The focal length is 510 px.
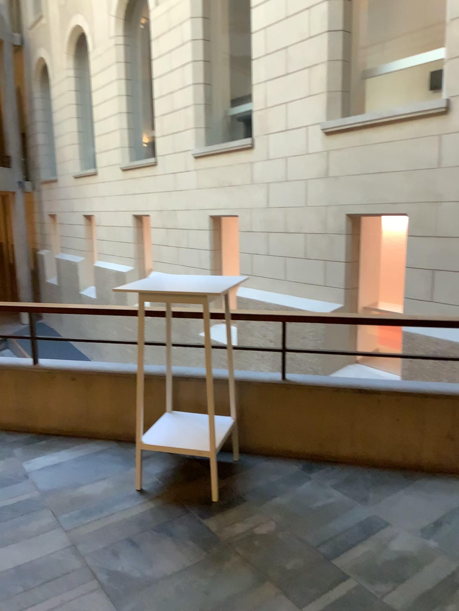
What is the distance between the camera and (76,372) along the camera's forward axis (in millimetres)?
3572

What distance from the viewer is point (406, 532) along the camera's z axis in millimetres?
2477

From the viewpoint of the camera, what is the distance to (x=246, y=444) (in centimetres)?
334

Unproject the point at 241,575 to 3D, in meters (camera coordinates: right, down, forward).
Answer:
(0.06, 1.21, 2.21)

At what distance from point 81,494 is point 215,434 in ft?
2.69

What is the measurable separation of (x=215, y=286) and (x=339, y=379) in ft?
3.46

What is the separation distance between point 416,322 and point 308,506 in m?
1.24

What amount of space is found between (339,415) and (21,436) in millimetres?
2219

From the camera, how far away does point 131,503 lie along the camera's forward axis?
2.75 metres

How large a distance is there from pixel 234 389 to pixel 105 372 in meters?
0.92

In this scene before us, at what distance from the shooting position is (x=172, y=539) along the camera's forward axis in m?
2.44

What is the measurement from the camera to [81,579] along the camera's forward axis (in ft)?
7.16

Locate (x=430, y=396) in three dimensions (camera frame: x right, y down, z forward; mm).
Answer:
(1206, 583, 3035)

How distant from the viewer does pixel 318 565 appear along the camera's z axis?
2.27 m

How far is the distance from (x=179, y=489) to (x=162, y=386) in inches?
29.0

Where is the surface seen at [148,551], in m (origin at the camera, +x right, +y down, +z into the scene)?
(-0.37, 1.18, 2.36)

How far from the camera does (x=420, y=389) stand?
306cm

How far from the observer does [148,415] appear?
10.9ft
